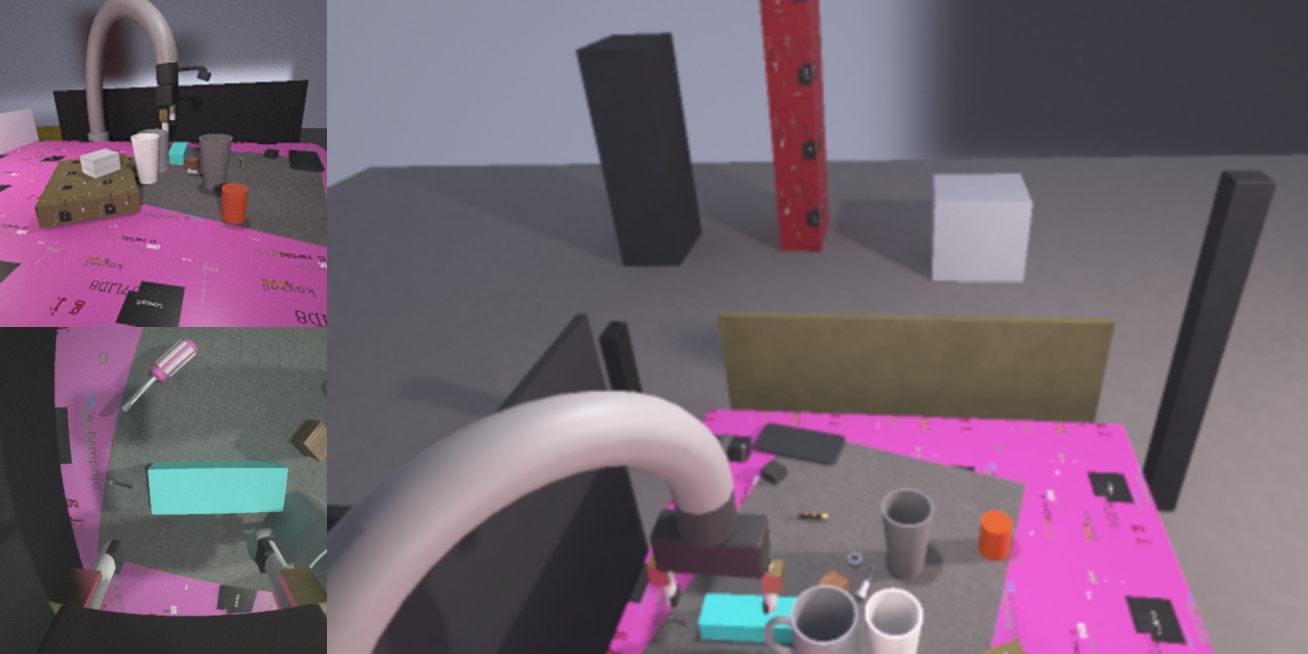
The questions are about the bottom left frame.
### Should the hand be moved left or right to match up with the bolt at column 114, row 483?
left

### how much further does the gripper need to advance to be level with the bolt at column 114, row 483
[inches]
about 3.2 in

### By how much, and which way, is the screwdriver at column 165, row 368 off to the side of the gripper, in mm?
22 mm to the left

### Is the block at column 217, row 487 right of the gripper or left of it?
right

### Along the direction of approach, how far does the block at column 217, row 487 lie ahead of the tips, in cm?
about 5.3 cm

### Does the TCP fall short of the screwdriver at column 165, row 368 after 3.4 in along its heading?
no

